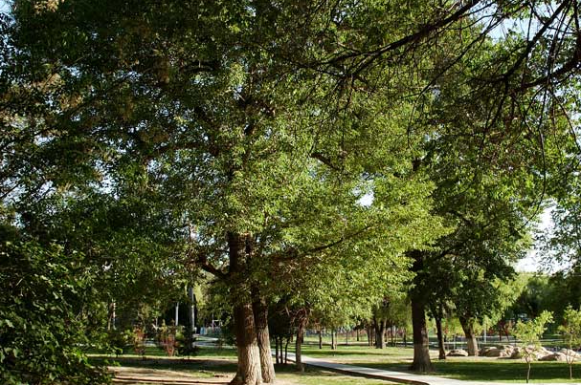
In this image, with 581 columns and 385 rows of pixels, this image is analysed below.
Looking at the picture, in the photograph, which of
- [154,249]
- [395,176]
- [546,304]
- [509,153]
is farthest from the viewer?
[546,304]

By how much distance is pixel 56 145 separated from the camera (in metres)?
8.86

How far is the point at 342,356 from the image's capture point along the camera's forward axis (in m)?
42.0

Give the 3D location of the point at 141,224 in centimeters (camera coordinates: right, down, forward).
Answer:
(-313, 68, 1451)

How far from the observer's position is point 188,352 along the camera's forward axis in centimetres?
3209

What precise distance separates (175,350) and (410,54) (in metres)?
32.2

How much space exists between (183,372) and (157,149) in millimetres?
13661

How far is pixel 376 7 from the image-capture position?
9.08 m

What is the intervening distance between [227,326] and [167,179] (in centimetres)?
1924

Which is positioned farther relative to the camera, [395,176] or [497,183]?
[395,176]

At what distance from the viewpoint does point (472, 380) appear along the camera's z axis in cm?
2429

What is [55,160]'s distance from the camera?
8.79 metres

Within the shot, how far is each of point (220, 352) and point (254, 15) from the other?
3751cm

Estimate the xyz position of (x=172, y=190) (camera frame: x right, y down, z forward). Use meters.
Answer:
(-2.66, -0.03, 15.63)

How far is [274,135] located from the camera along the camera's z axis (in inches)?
643

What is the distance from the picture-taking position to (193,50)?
35.6ft

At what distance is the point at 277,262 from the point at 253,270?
2.30 feet

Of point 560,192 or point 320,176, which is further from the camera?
point 320,176

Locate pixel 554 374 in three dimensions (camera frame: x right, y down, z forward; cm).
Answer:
(1152, 798, 2758)

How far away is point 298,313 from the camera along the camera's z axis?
90.0 feet

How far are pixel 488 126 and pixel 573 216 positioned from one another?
30.8 m

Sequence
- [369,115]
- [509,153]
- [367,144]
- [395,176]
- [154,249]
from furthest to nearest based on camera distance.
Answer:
[395,176] > [367,144] > [154,249] > [369,115] > [509,153]

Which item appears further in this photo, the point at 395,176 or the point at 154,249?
the point at 395,176
